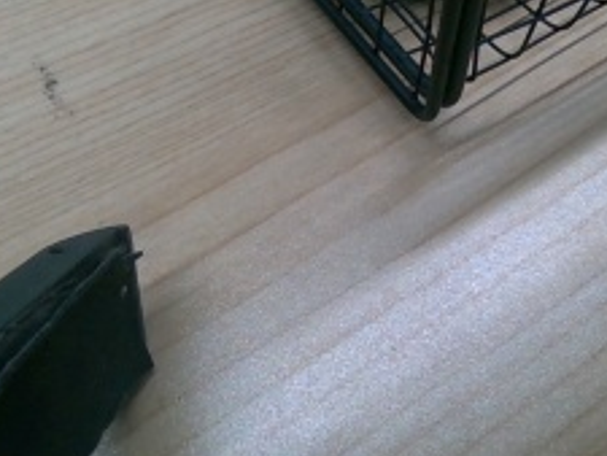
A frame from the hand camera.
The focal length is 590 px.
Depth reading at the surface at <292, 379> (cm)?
9.7 cm

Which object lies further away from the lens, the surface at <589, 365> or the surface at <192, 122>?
the surface at <192, 122>

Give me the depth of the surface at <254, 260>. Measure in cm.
10.7 cm

